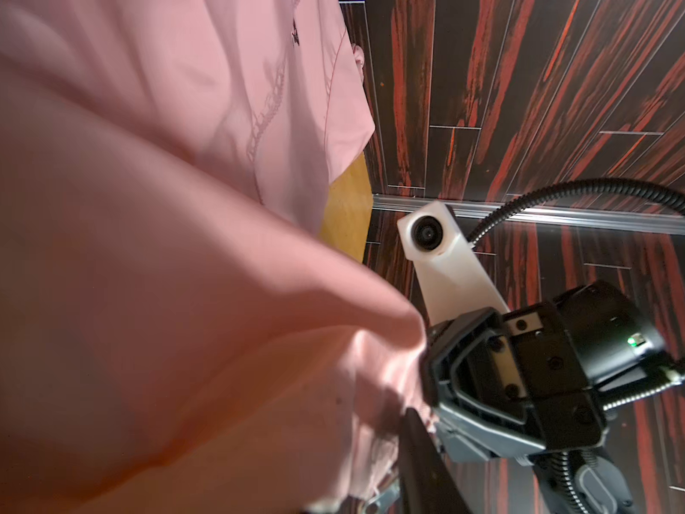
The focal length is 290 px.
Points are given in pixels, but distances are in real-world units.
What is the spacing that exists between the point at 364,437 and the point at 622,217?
1003mm

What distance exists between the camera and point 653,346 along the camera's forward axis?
15.8cm

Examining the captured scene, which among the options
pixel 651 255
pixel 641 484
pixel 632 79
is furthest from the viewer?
pixel 651 255

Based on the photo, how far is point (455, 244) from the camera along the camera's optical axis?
0.185 metres

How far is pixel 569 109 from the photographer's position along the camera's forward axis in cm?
51.2

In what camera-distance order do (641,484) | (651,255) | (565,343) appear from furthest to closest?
(651,255) → (641,484) → (565,343)

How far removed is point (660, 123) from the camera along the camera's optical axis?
48.8cm

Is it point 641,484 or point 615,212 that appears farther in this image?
point 615,212

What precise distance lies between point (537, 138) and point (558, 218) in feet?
0.992

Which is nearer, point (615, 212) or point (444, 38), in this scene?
point (444, 38)

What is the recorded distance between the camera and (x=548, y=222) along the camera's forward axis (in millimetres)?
787

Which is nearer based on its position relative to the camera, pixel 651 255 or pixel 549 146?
pixel 549 146

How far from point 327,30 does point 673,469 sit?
38.45 inches

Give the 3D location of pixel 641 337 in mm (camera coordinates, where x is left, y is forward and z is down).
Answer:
(-182, 159, 46)

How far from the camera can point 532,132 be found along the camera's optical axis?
573 millimetres

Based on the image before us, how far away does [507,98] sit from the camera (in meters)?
0.527

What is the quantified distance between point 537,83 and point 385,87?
273 mm

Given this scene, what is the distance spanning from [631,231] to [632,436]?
490mm

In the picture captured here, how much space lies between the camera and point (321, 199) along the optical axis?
344mm

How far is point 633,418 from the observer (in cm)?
57.4

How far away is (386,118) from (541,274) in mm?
559

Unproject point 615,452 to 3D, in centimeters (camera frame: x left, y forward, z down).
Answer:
(-58.7, 56.1, 39.5)

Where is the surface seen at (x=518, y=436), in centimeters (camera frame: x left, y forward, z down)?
(-8.2, 12.5, 7.8)
